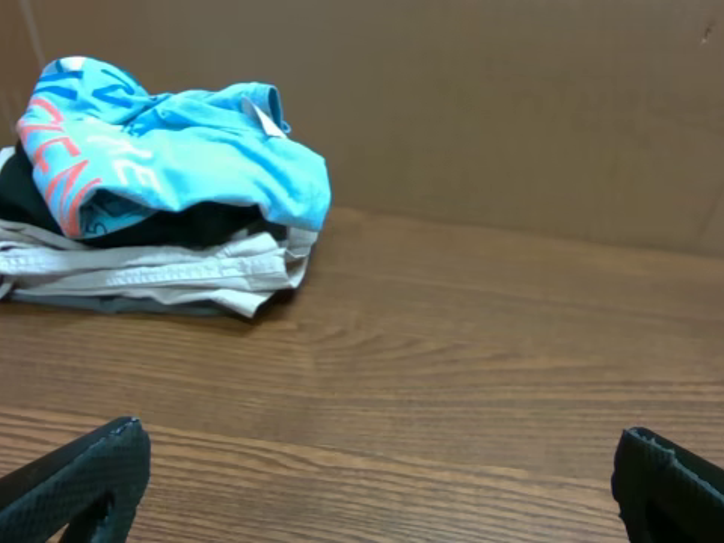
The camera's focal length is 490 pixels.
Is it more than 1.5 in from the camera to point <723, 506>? Yes.
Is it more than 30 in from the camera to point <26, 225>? No.
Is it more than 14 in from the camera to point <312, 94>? Yes.
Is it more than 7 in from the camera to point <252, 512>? Yes.
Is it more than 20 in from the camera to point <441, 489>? No.
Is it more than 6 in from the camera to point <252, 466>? Yes.
